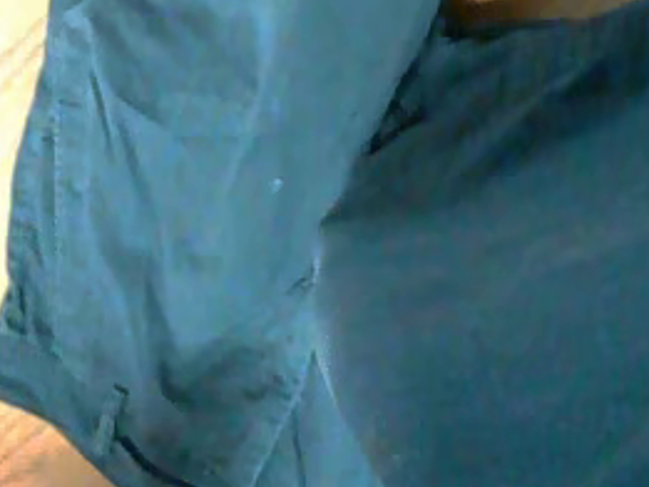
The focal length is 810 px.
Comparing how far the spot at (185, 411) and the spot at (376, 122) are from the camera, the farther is the spot at (185, 411).
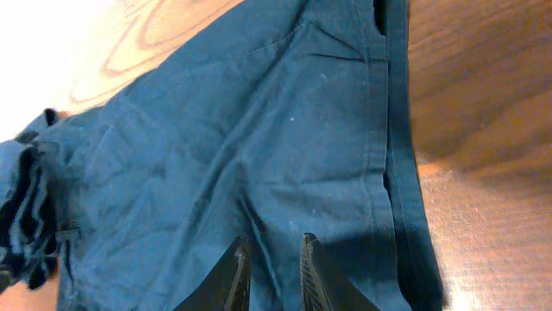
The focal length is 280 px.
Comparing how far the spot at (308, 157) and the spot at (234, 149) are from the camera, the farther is the spot at (234, 149).
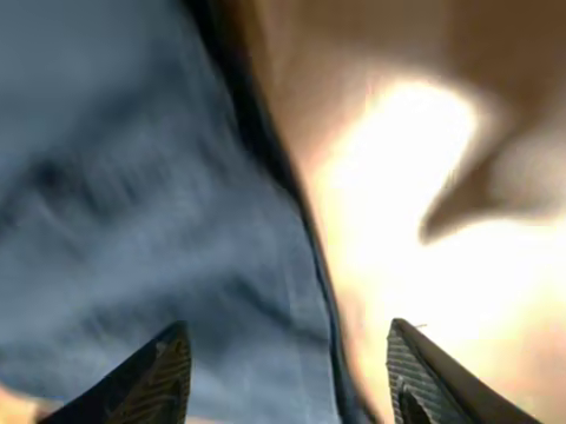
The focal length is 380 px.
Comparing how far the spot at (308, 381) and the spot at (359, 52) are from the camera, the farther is the spot at (308, 381).
